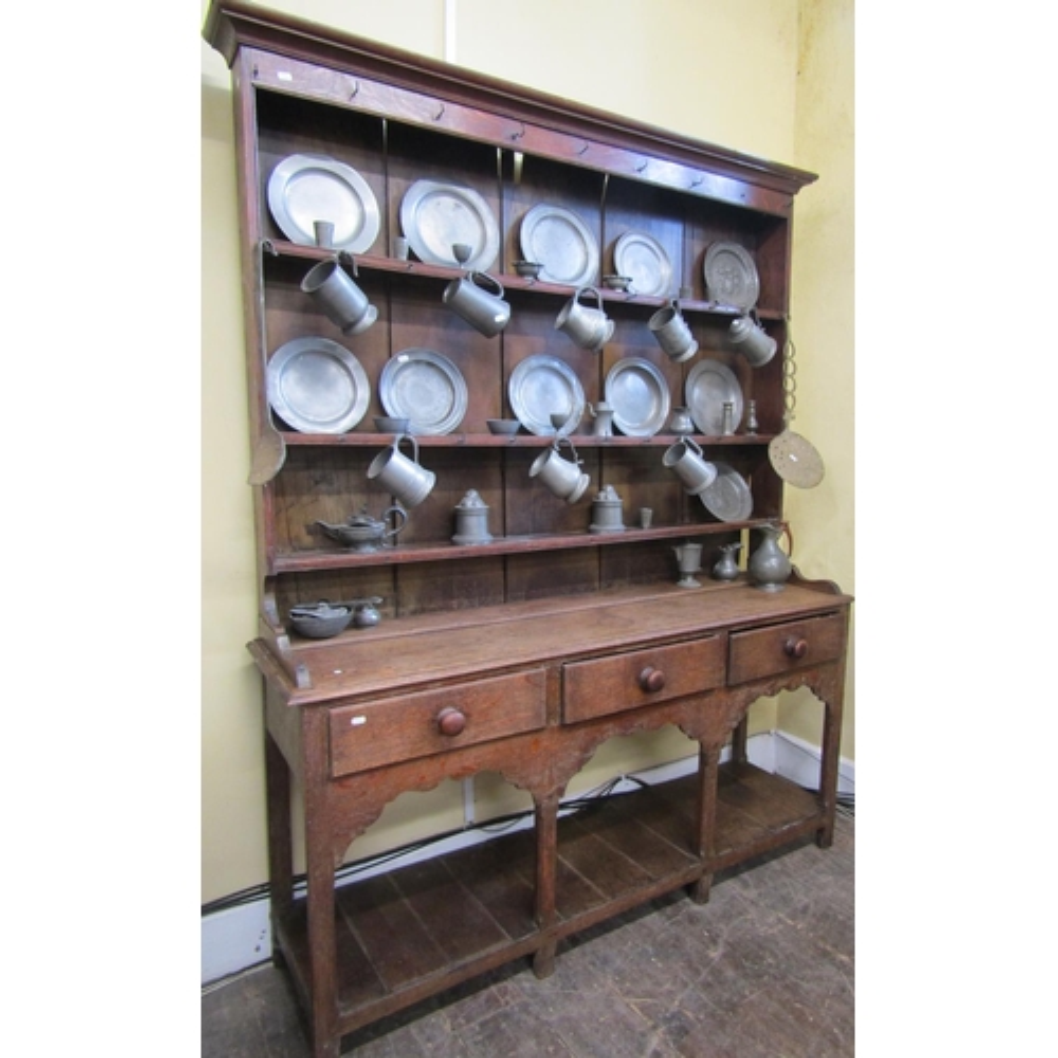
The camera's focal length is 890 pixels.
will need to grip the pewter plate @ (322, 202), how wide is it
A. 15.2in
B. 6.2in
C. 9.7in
C.
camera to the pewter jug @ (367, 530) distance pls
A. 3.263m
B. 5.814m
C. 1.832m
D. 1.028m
C.
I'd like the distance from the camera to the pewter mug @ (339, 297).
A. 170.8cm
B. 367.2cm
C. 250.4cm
A.
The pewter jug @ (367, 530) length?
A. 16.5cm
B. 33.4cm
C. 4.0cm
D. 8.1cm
A.
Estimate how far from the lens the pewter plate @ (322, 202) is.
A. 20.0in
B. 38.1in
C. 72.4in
C.
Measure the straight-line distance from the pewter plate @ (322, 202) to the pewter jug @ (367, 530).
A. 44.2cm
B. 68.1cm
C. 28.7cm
B.
